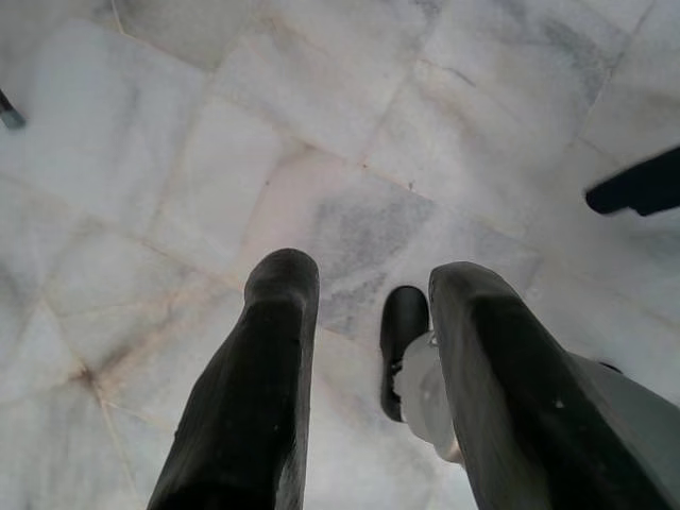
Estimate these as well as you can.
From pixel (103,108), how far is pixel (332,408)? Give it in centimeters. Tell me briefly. Close to 59.0 centimeters.
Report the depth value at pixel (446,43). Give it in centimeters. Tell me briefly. About 67.8 centimeters.
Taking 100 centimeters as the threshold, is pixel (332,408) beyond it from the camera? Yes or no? No.
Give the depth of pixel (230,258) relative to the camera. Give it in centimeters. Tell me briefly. 65.9 centimeters, roughly.
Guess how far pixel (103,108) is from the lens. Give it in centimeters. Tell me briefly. Maybe 68.3 centimeters.
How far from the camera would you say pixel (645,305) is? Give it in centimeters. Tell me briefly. About 64.5 centimeters.
